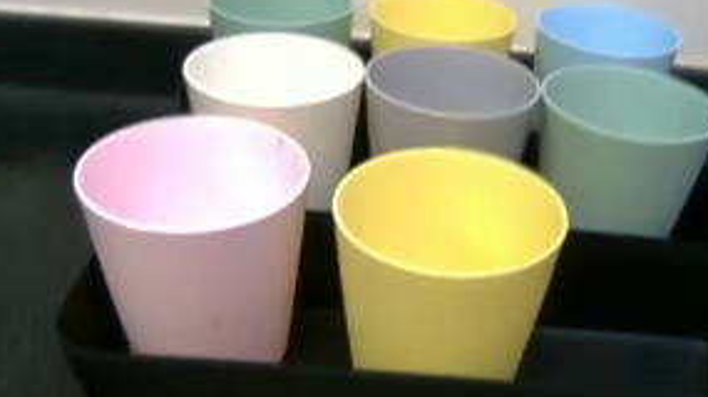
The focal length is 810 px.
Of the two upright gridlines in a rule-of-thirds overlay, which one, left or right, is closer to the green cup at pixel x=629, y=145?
right
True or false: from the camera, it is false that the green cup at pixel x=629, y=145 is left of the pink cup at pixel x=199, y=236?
true
